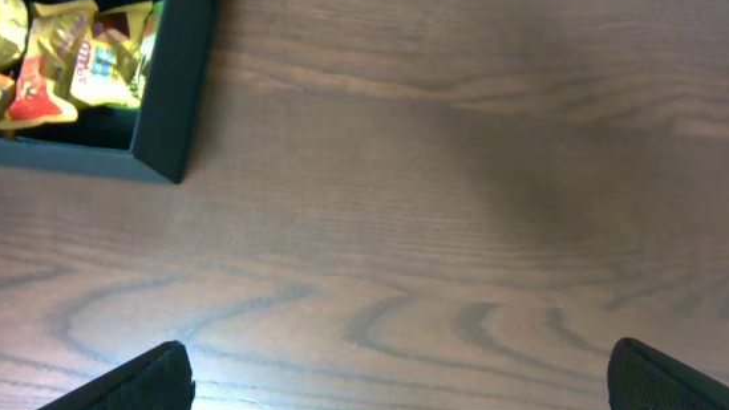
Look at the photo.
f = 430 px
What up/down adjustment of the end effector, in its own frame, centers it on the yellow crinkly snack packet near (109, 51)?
up by 4.9 cm

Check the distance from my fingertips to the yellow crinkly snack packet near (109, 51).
38.5 cm

